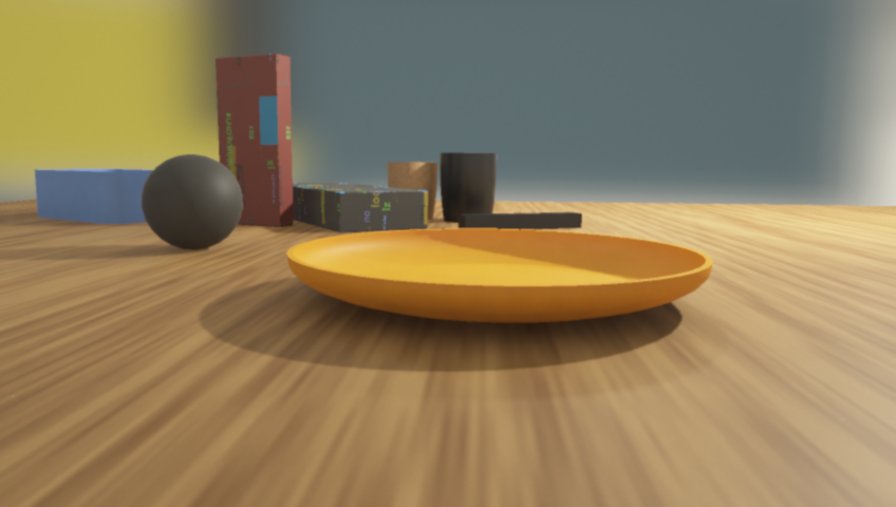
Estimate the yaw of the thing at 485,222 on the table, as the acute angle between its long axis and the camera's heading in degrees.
about 69 deg
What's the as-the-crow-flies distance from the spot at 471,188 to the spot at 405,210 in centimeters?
about 8 cm
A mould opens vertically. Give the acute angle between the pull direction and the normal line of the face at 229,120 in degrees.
about 90 deg
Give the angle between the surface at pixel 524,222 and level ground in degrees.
about 90 deg
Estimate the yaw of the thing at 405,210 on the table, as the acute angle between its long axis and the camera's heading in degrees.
about 29 deg
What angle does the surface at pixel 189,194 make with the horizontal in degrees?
about 78 deg
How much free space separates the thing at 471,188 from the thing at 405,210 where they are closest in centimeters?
about 4 cm
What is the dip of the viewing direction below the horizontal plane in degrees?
about 8 deg
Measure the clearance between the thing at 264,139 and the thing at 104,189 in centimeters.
about 6 cm
